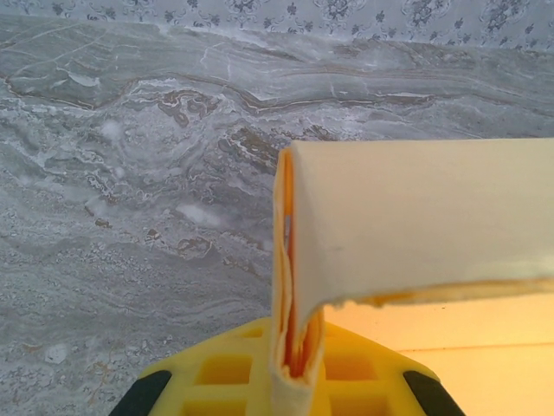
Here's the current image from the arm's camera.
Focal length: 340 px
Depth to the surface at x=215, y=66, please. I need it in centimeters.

Maybe 34.5 centimeters.

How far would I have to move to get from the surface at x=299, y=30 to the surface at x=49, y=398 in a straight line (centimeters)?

Approximately 42.9 centimeters.

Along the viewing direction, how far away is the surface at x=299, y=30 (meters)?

The surface at x=299, y=30 sits about 0.422 meters away.

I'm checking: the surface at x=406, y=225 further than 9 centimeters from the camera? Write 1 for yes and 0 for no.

0

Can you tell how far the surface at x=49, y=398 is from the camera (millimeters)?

The depth is 170 millimeters.

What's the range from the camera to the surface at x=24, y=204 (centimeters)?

It's 22.7 centimeters away.

